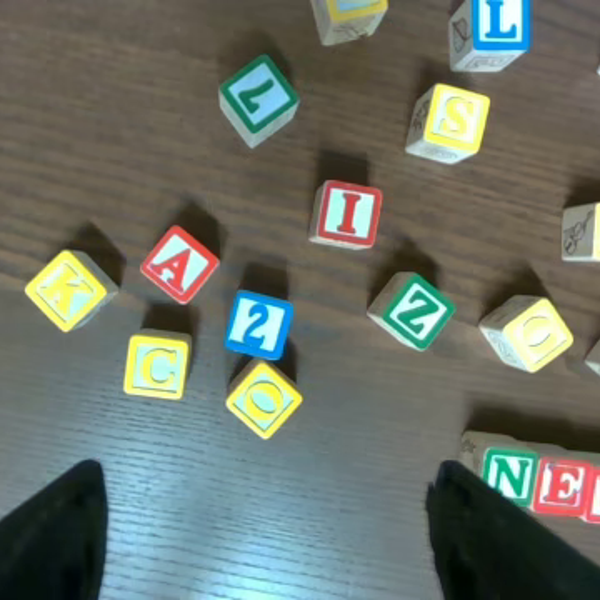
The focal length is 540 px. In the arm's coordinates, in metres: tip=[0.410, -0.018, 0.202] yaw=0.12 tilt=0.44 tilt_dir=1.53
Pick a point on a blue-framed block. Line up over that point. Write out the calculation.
Blue-framed block: pixel (239, 347)
Spot straight below the gripper: (232, 352)
Gap right in the image ≈ 0.003 m
Gap up in the image ≈ 0.006 m
Image right, in the arm's axes = (cos(yaw), sin(yaw)) = (cos(0.12), sin(0.12)) = (0.993, 0.120)
Image up, in the arm's axes = (-sin(yaw), cos(yaw)) = (-0.120, 0.993)
Move = gap right * image right + gap up * image up = 0.003 * (0.993, 0.120) + 0.006 * (-0.120, 0.993) = (0.002, 0.006) m
New position = tip + move = (0.410, -0.018) + (0.002, 0.006) = (0.412, -0.012) m
Length of the move = sqrt(0.002^2 + 0.006^2) = 0.006 m
Lined up before the move (within 0.02 m)? 0.006 < 0.02, so yes
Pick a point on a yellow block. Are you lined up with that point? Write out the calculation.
Yellow block: pixel (265, 399)
Spot straight below the gripper: (232, 352)
Gap right in the image ≈ 0.017 m
Gap up in the image ≈ -0.021 m
Image right, in the arm's axes = (cos(yaw), sin(yaw)) = (cos(0.12), sin(0.12)) = (0.993, 0.120)
Image up, in the arm's axes = (-sin(yaw), cos(yaw)) = (-0.120, 0.993)
Move = gap right * image right + gap up * image up = 0.017 * (0.993, 0.120) + (-0.021) * (-0.120, 0.993) = (0.019, -0.019) m
New position = tip + move = (0.410, -0.018) + (0.019, -0.019) = (0.429, -0.037) m
Length of the move = sqrt(0.019^2 + (-0.019)^2) = 0.027 m
Lined up (within 0.02 m)? 0.027 >= 0.02, so no
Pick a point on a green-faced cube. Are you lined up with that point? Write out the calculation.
Green-faced cube: pixel (257, 97)
Spot straight below the gripper: (232, 352)
Gap right in the image ≈ 0.011 m
Gap up in the image ≈ 0.131 m
Image right, in the arm's axes = (cos(yaw), sin(yaw)) = (cos(0.12), sin(0.12)) = (0.993, 0.120)
Image up, in the arm's axes = (-sin(yaw), cos(yaw)) = (-0.120, 0.993)
Move = gap right * image right + gap up * image up = 0.011 * (0.993, 0.120) + 0.131 * (-0.120, 0.993) = (-0.005, 0.131) m
New position = tip + move = (0.410, -0.018) + (-0.005, 0.131) = (0.405, 0.113) m
Length of the move = sqrt((-0.005)^2 + 0.131^2) = 0.131 m
Lined up (within 0.02 m)? 0.131 >= 0.02, so no
